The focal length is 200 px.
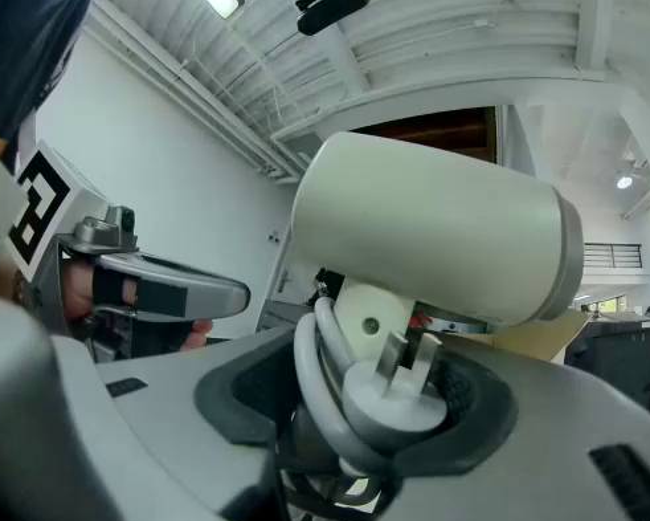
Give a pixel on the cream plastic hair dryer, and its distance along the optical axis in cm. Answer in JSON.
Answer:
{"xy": [425, 224], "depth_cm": 6.0}

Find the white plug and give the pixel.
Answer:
(392, 389)

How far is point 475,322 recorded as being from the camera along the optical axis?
1.295 m

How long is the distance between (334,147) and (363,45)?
174.2cm

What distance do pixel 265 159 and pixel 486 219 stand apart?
8.481 feet

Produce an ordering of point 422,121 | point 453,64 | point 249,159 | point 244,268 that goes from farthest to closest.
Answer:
point 244,268 > point 249,159 > point 422,121 > point 453,64

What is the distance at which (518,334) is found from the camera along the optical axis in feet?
1.975

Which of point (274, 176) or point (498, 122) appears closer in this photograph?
point (498, 122)

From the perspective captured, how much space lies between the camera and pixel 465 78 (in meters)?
0.753

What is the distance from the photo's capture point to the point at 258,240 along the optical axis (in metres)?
2.666

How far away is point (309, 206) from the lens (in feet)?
0.257

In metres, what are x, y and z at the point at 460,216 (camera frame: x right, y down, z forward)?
(0.045, -0.014, 0.056)

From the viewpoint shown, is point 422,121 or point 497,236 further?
point 422,121

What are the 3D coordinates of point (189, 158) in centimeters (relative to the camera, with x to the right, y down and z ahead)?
(-153.4, -105.2, 187.6)

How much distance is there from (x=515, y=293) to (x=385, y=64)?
5.908 feet

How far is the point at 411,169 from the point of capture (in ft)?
0.205

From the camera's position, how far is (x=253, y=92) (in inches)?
63.56

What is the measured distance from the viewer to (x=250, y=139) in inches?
76.31

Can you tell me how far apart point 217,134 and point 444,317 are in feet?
9.605
